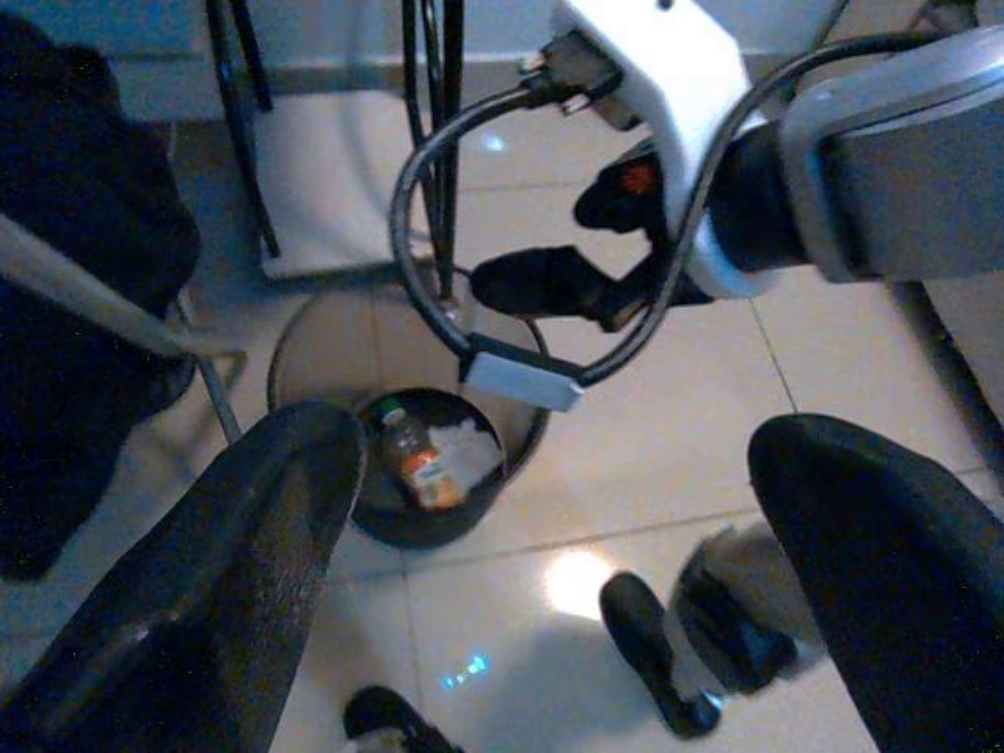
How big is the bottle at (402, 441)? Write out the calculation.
Actual size ≈ 14.0 cm
Edge pixels: (381, 403), (440, 508)
Size in the image = sqrt((440 - 381)^2 + (508 - 403)^2) = 120 px
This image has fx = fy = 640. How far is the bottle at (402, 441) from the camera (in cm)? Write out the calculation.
Distance = focal length * actual size / size in the image = 640 * 14.0 / 120 = 74.7 cm
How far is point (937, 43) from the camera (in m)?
0.152
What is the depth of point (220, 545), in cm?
6.2
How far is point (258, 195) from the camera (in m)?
0.692
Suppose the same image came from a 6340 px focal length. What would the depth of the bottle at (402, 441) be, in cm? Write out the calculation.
Distance = focal length * actual size / size in the image = 6340 * 14.0 / 120 = 739.7 cm
